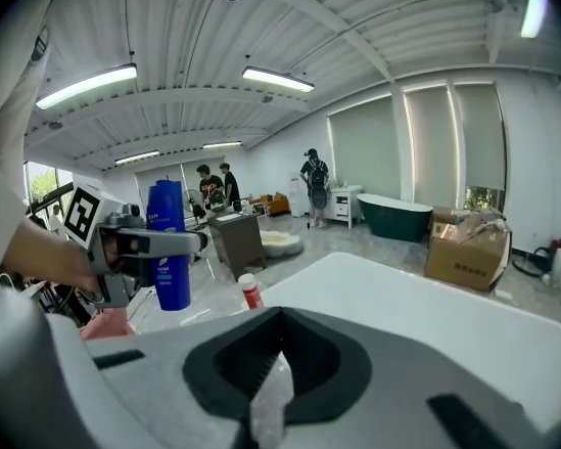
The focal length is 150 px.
Prompt: I want to know how far the surface at (156, 170) is from the tall blue plastic bottle at pixel (173, 285).
(A) 6.00 m (B) 2.89 m
Response: (A) 6.00 m

Prompt: Estimate the distance between the camera and the tall blue plastic bottle at pixel (173, 285).
(A) 0.30 m (B) 0.17 m (C) 0.91 m (D) 0.52 m
Response: (B) 0.17 m

Prompt: Estimate how far from the lens the surface at (195, 100) is.
(A) 0.88 m (B) 1.89 m
Response: (B) 1.89 m

Prompt: How far would I have to move to get from the surface at (150, 165) to the surface at (404, 240) in a straight line?
(A) 10.53 m (B) 16.24 m (C) 6.83 m (D) 25.05 m
Response: (C) 6.83 m

Prompt: depth from camera for the surface at (220, 104)
(A) 2.53 m (B) 1.43 m (C) 0.46 m (D) 0.81 m
Response: (A) 2.53 m

Prompt: In this picture, how far from the camera is the surface at (404, 240)?
(A) 3.72 m (B) 2.01 m
Response: (B) 2.01 m

